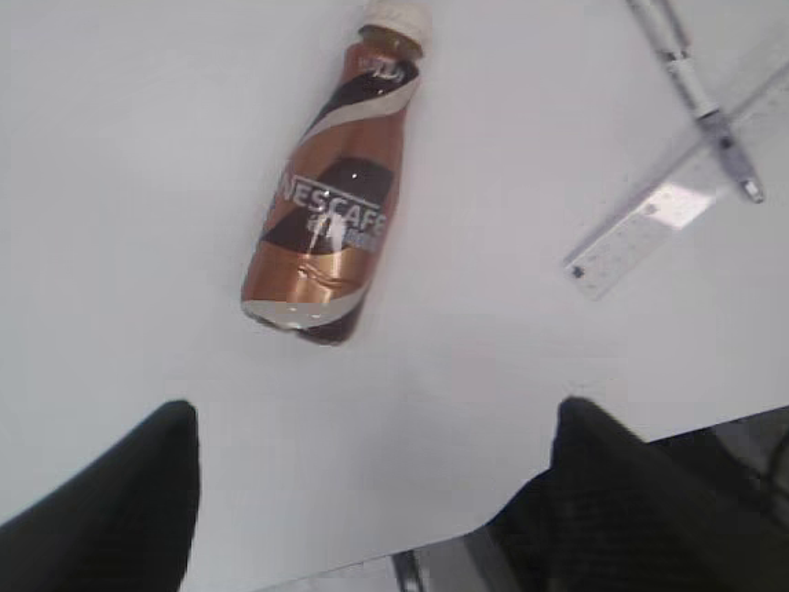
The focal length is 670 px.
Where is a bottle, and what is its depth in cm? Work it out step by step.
Position in the image: (313, 265)
Edge pixels: (290, 329), (406, 4)
Span in pixels = √((406 - 290)² + (329 - 4)²) = 345 px
Actual span ≈ 15.7 cm
Distance from the camera = focal length · actual span / span in pixels = 670 · 15.7 / 345 = 30.5 cm
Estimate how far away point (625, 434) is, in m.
0.102
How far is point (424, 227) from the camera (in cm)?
35.7
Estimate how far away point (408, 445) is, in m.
0.365
